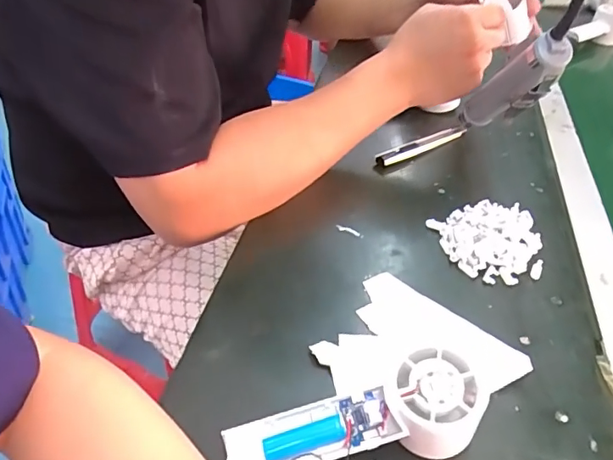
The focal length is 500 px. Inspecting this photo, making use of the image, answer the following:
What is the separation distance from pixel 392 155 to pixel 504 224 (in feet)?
0.486

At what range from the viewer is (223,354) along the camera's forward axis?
0.362 metres

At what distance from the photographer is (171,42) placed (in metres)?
0.380

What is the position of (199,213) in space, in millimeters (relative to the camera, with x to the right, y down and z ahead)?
(-94, -15, 439)

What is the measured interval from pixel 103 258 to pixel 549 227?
1.724 ft

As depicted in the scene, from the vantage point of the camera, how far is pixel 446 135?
0.595 m

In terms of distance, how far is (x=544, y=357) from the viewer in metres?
0.371

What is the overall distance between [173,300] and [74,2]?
0.359 m

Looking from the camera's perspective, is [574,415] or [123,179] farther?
[123,179]

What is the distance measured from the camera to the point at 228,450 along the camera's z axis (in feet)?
1.010

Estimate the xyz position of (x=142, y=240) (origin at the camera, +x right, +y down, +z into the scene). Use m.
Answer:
(-0.205, 0.013, 0.625)

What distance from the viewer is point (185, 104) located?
0.383 metres

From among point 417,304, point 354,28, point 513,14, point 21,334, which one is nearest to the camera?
point 21,334

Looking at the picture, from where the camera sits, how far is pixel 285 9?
651 millimetres

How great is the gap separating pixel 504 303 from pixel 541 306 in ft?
0.100

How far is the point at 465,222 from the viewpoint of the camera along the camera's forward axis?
1.529ft

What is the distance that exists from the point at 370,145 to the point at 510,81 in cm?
19.8

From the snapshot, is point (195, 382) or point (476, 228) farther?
point (476, 228)

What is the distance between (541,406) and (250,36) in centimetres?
57.4

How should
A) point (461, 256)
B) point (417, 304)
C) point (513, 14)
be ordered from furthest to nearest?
1. point (513, 14)
2. point (461, 256)
3. point (417, 304)

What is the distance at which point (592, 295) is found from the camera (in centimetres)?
41.8

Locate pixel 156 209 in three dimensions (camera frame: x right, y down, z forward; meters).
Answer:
(-0.132, -0.019, 0.437)

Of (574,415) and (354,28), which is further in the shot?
(354,28)
